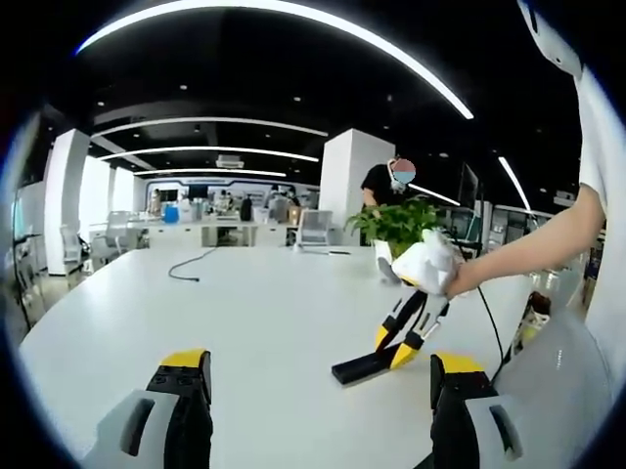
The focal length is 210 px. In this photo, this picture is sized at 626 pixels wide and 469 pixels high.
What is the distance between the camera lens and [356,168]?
3066mm

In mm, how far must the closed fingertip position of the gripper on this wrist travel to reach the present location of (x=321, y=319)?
312

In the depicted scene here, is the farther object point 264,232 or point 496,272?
point 264,232

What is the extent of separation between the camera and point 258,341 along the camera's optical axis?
320 mm

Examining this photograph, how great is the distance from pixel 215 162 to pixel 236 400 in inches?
229.90

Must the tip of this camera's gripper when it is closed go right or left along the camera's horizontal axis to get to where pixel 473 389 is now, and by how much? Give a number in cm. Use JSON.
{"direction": "right", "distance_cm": 6.7}

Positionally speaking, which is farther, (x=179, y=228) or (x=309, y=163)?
(x=309, y=163)

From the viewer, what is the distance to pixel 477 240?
1495 millimetres

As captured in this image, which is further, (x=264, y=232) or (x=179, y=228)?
(x=264, y=232)

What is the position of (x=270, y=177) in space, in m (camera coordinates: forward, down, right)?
(4.865, -1.923, -1.353)

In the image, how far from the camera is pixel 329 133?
3.419 meters

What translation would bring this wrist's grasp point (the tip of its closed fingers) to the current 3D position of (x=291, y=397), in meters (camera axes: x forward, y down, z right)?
(0.086, 0.129, -0.037)

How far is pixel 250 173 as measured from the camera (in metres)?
4.785

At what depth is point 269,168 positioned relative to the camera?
15.924 ft

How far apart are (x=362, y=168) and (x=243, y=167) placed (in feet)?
10.809

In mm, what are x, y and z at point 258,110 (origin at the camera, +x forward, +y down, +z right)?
(2568, -2242, -1026)

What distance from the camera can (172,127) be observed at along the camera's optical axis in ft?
8.316

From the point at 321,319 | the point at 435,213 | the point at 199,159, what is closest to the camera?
the point at 321,319

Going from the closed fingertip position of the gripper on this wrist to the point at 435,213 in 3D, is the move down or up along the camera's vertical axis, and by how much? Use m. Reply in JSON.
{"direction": "up", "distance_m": 0.209}

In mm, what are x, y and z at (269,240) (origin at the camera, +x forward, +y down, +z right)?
(2766, -170, -746)

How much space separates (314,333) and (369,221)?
546 mm

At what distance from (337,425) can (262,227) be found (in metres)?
2.767

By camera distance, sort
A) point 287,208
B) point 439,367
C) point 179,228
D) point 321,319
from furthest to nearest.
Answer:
1. point 287,208
2. point 179,228
3. point 321,319
4. point 439,367

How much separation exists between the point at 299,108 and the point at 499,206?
231.38 inches

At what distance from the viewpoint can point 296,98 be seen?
2.288 meters

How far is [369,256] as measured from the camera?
1.133 metres

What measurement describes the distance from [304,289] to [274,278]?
0.408ft
